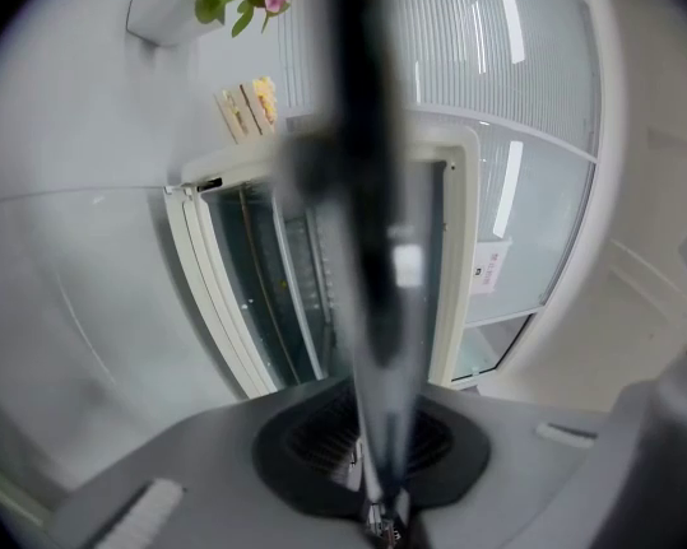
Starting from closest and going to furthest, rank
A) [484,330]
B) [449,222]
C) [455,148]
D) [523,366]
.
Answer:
[455,148] → [449,222] → [484,330] → [523,366]

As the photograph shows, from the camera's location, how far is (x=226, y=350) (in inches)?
6.25

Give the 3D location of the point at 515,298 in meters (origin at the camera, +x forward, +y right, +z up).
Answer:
(0.939, 1.076, -0.146)

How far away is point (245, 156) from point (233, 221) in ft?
0.294

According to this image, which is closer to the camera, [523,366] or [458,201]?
[458,201]

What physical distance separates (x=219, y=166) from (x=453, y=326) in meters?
0.252

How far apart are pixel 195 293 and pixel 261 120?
0.246 m

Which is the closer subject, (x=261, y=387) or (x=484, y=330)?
(x=261, y=387)

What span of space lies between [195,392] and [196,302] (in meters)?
0.085

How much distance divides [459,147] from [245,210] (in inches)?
8.35

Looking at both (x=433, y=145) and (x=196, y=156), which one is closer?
(x=433, y=145)

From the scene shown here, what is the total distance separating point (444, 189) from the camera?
141 millimetres

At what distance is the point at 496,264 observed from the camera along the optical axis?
0.802m

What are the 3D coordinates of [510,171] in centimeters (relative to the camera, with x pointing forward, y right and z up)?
(57.4, 67.6, 43.6)

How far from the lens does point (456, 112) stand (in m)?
0.477

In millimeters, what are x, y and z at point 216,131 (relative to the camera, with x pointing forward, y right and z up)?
(193, -166, 184)

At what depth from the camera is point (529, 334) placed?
3.843 ft

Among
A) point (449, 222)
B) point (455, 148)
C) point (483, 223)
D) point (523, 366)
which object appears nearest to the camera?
point (455, 148)

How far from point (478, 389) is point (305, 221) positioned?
7.388 ft

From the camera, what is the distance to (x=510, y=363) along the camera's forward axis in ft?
4.636

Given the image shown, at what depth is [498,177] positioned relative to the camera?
0.595 m

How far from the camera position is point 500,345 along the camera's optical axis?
1.387 m

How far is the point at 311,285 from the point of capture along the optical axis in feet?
1.299
